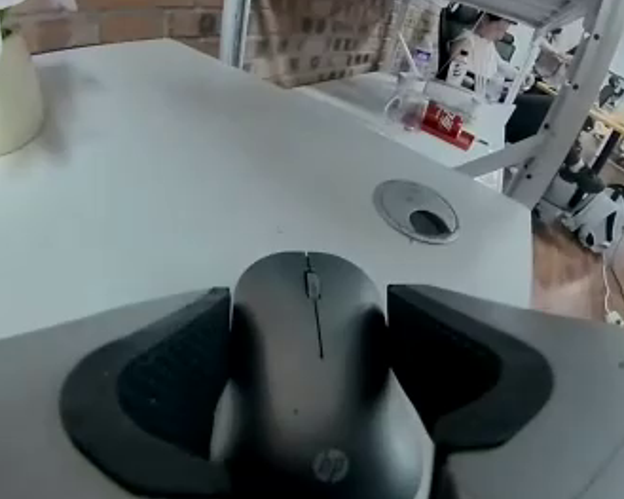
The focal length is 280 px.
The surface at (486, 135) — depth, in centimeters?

73.9 cm.

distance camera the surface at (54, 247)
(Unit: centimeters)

11.8 cm.

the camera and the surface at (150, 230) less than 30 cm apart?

Yes.

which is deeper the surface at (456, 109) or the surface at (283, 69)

The surface at (456, 109).

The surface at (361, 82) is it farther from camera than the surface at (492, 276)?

Yes.

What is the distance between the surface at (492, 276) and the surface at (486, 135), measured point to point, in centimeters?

78.1 cm.

